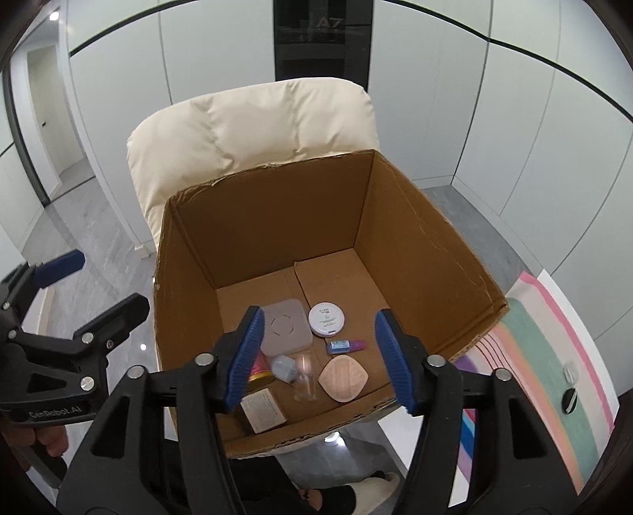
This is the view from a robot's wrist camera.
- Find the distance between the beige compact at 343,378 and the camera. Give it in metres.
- 0.303m or so.
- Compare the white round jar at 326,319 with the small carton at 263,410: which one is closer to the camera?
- The small carton is in front.
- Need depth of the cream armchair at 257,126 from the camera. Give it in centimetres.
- It's about 41.3cm away.
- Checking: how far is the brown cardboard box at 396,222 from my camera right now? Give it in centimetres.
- Somewhere near 33.2cm.
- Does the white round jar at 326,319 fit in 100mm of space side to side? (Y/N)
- Y
